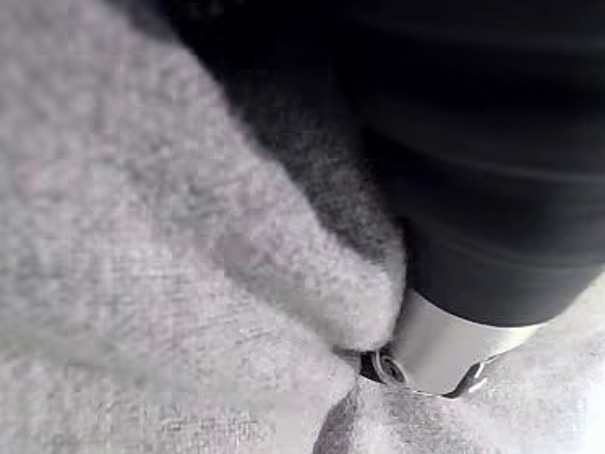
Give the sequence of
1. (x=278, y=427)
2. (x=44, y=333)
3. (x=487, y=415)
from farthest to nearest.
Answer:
(x=487, y=415) > (x=278, y=427) > (x=44, y=333)

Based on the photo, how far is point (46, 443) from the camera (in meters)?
0.06

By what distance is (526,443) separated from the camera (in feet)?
0.40

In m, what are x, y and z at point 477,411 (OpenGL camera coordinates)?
(0.041, -0.044, -0.116)

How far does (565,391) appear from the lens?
12.9 cm

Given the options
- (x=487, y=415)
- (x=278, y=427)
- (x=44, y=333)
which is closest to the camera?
(x=44, y=333)

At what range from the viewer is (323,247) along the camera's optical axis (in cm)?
6.5

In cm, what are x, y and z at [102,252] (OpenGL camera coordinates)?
(-2.2, -0.3, -5.4)

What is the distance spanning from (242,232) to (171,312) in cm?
1.3

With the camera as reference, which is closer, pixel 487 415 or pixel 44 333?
pixel 44 333

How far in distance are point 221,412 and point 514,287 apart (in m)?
0.04

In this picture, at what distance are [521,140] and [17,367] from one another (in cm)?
6.2

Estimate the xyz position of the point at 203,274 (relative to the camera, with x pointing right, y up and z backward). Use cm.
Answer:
(-1.3, -0.6, -6.2)

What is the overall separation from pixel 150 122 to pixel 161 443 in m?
0.04

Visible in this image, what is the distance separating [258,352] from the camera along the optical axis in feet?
0.22

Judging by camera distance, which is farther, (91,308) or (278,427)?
(278,427)

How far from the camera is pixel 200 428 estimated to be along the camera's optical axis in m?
0.07

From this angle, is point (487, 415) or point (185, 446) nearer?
point (185, 446)

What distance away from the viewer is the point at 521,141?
0.177 feet

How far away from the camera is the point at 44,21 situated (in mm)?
46

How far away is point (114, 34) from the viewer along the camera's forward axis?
0.05 metres

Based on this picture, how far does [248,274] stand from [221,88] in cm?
2.3
